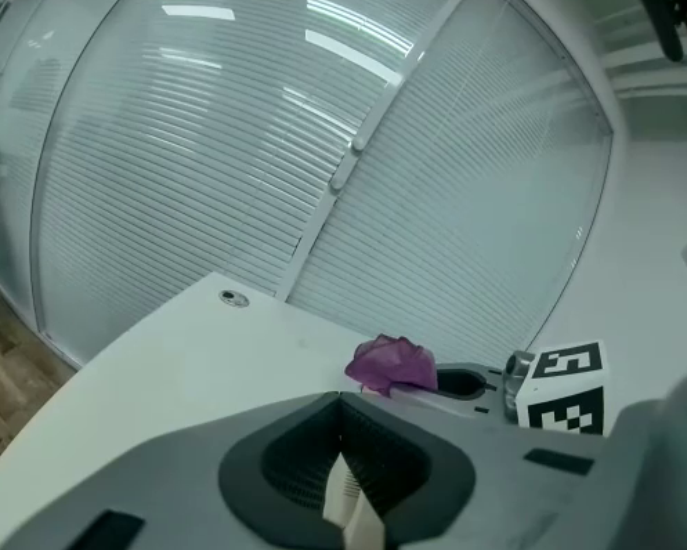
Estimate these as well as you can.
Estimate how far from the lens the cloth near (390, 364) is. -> roughly 200 mm
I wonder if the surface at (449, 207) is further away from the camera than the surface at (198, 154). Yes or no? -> yes
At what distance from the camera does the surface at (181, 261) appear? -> roughly 492 mm
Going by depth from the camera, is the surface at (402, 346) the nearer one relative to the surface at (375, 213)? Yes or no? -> yes
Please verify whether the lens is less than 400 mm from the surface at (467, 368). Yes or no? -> yes
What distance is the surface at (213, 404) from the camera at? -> roughly 196 mm
